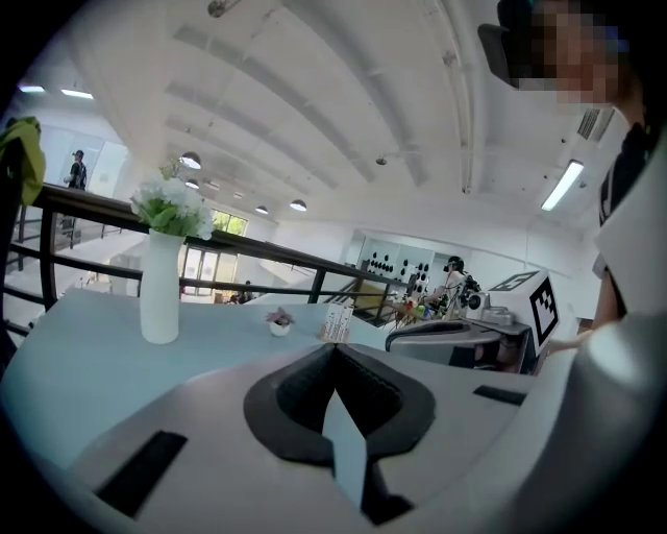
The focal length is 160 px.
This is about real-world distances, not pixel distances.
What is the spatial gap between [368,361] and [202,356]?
1.241ft

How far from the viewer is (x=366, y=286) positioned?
4300 mm

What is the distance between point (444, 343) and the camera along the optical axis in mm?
107

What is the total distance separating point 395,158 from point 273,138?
2958 mm

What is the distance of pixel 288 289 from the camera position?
0.90 metres

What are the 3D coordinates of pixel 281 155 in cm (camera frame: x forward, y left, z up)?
(369.9, 143.3, 302.7)

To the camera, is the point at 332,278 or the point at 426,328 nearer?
the point at 426,328

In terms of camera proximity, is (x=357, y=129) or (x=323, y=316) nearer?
(x=323, y=316)

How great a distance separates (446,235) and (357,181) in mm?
2916

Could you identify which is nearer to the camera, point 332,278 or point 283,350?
point 283,350

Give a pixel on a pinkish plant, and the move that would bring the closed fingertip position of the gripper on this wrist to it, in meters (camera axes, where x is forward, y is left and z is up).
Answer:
(281, 320), offset (0.336, 0.165, -0.113)

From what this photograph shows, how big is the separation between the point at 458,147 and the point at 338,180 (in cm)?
343.8

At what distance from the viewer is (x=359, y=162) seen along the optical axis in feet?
11.69

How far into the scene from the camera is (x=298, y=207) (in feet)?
14.28

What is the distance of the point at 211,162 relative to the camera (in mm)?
3744

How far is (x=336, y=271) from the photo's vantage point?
1.15 meters

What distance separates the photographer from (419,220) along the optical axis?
338.0cm

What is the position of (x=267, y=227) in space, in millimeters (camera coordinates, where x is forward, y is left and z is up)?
(6335, 2853, 1618)
